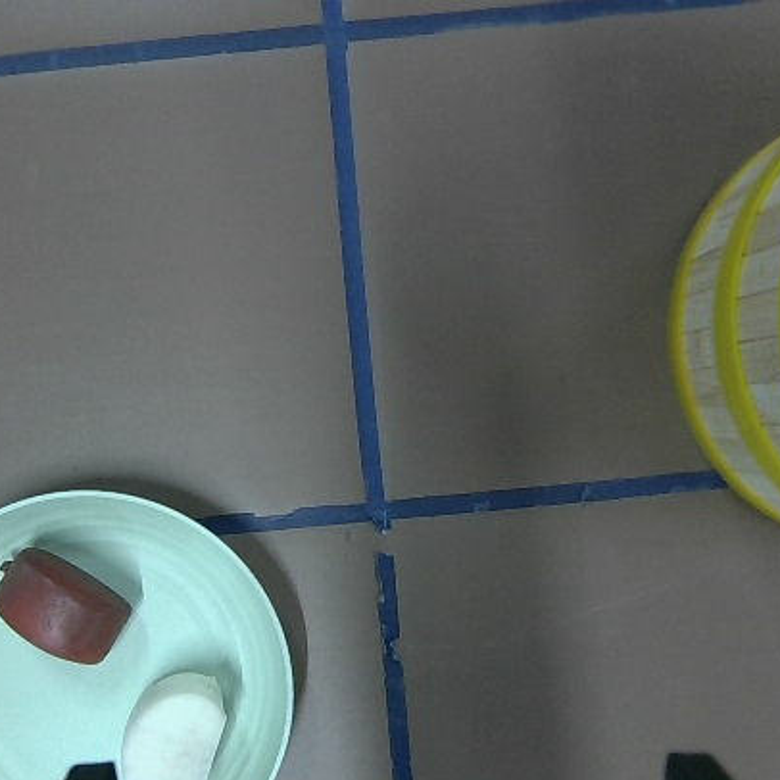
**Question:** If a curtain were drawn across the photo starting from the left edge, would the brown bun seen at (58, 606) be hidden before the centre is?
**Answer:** yes

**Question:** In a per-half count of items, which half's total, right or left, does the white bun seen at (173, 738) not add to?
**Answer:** right

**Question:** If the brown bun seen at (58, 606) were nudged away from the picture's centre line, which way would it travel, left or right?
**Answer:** left

